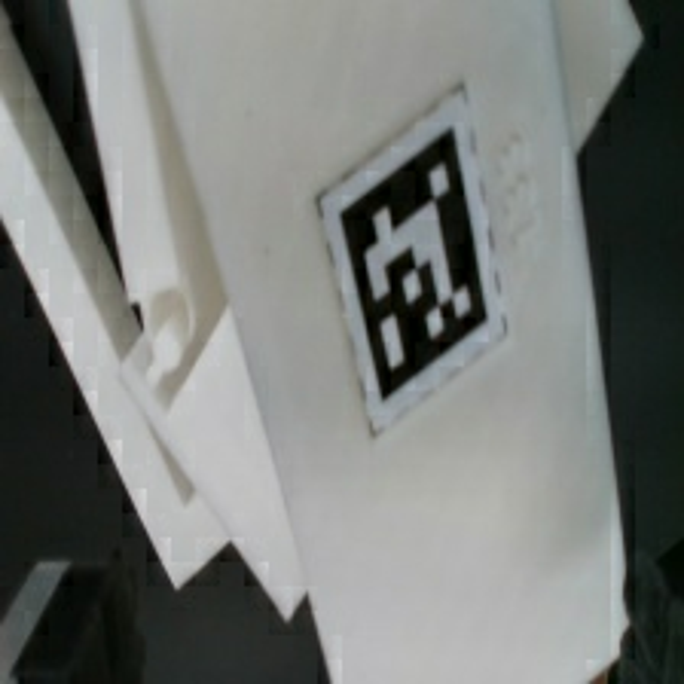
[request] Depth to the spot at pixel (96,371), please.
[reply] 231 mm
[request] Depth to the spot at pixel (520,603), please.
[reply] 94 mm
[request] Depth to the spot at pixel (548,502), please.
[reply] 91 mm
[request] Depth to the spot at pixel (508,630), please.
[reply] 95 mm
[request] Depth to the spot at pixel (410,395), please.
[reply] 84 mm
